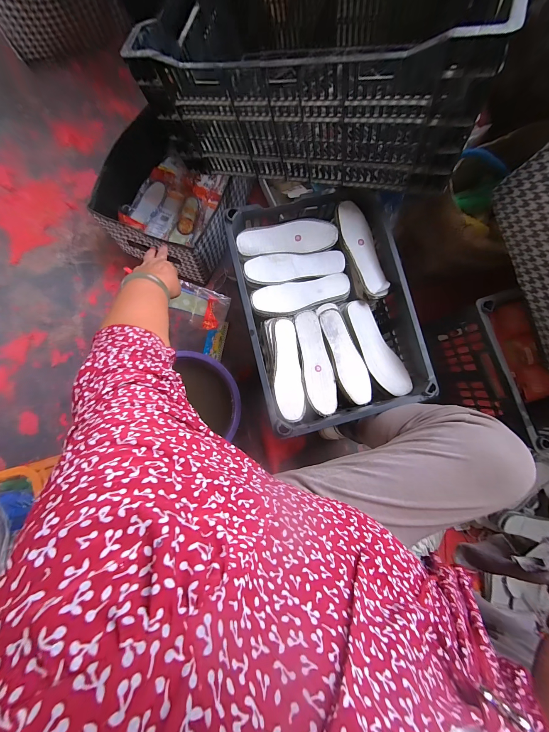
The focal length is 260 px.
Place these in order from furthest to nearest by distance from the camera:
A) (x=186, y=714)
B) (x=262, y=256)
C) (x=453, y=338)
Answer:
1. (x=453, y=338)
2. (x=262, y=256)
3. (x=186, y=714)

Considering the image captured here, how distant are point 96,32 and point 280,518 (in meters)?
1.440

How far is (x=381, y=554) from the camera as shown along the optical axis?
9.03 inches

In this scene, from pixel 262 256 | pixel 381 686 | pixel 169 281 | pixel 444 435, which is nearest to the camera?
pixel 381 686

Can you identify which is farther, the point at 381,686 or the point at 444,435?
the point at 444,435

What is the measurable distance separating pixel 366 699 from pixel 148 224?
96.0cm

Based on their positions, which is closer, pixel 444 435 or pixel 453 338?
pixel 444 435

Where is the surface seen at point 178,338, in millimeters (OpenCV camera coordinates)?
(-296, -85, 818)

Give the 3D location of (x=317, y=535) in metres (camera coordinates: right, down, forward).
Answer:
(0.036, 0.140, 0.219)

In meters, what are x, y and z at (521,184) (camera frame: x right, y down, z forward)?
(0.472, -0.348, 0.505)

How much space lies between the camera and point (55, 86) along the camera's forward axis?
901mm

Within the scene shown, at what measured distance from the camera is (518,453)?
0.342 m

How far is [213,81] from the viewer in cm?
45.5

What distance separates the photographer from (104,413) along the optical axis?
21.8 centimetres

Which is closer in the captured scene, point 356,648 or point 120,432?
point 356,648

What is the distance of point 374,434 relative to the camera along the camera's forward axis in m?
0.525

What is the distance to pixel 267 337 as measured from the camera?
607 millimetres

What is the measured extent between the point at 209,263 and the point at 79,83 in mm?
848

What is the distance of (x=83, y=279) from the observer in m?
0.819

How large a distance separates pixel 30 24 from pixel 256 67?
1011mm

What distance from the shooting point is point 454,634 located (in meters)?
0.208

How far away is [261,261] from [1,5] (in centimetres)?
114.0

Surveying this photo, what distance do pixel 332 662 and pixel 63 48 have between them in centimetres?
156.5
